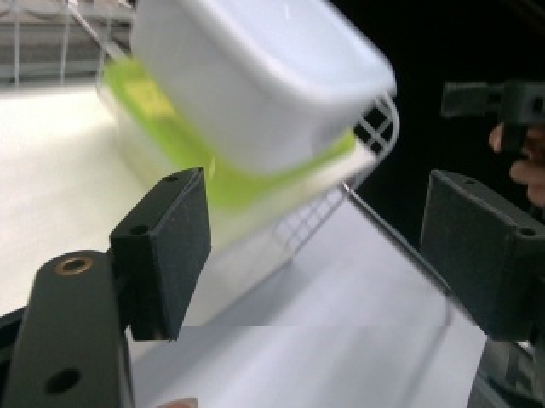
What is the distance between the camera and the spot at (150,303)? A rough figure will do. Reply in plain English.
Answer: In this image, the depth of the spot at (150,303) is roughly 8 centimetres.
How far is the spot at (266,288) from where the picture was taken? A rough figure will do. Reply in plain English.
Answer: From where the picture was taken, the spot at (266,288) is about 46 centimetres away.
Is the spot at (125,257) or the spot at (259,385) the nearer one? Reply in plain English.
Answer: Weighing the spot at (125,257) against the spot at (259,385) for camera distance, the nearer is the spot at (125,257).
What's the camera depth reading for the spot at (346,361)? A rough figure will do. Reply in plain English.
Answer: The camera sees the spot at (346,361) at a depth of 44 centimetres.
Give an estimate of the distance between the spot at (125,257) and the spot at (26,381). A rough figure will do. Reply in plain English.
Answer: The Euclidean distance from the spot at (125,257) to the spot at (26,381) measures 3 centimetres.
